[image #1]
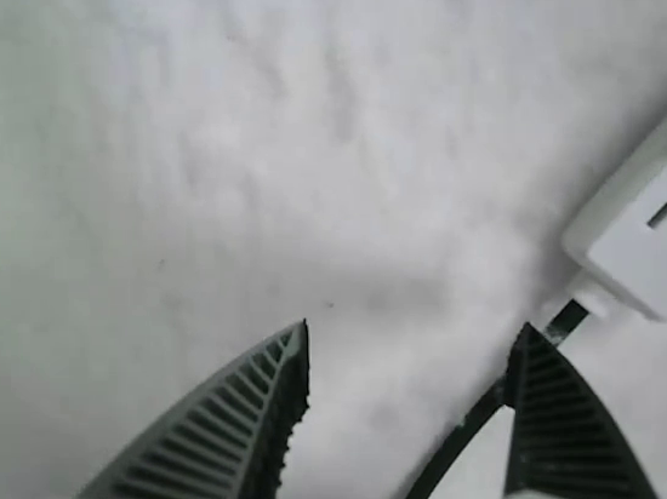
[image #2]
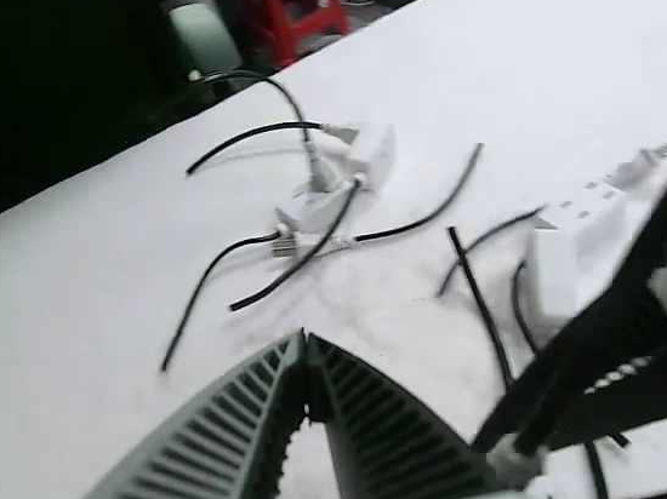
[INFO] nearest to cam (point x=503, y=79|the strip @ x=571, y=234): The strip @ x=571, y=234
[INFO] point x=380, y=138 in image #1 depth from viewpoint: 14.2cm
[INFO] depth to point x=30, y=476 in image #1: 17.4cm
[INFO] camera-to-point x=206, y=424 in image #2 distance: 9.6cm
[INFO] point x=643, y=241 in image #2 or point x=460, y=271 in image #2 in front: Point x=643, y=241 in image #2
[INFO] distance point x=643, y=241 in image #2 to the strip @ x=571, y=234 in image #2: 21.7cm
